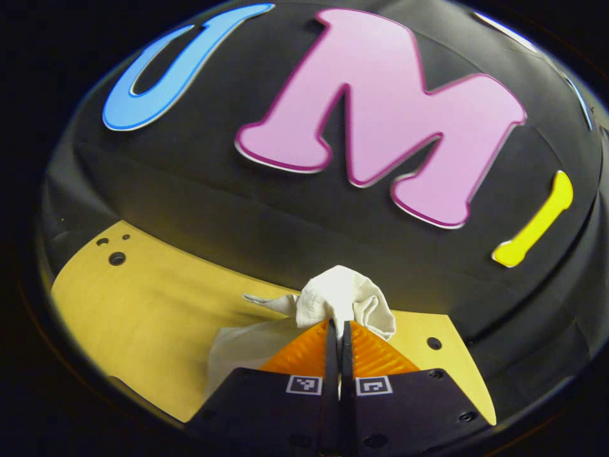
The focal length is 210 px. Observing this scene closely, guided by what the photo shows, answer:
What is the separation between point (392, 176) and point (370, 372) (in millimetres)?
227

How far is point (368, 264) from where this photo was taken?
0.337 metres

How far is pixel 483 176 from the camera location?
7.51 inches

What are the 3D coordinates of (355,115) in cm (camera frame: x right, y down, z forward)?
(4.8, -13.6, 18.0)

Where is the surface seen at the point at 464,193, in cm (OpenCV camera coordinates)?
(21.8, -5.8, 21.3)

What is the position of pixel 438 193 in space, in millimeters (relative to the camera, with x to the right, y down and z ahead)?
(174, -54, 222)

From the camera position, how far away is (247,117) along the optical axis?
0.201 meters

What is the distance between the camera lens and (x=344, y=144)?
0.205m

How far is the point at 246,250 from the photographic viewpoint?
374 millimetres

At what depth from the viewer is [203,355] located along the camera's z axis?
254 millimetres

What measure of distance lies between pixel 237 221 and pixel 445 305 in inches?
21.91

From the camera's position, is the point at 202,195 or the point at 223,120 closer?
the point at 223,120

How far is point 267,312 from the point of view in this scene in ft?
1.302

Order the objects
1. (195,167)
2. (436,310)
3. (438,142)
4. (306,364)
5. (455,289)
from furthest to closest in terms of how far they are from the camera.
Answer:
(436,310) → (455,289) → (195,167) → (438,142) → (306,364)

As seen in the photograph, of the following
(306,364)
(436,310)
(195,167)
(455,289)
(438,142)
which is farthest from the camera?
(436,310)

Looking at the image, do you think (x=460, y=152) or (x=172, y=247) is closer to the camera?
(x=460, y=152)

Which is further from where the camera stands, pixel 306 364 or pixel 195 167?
pixel 195 167

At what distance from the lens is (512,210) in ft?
0.676

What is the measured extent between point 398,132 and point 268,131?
14.5cm

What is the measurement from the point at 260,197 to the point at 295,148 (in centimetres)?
9.5

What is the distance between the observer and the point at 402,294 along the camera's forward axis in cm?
39.5

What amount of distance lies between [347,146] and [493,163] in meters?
0.213

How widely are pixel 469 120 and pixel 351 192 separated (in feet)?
0.631
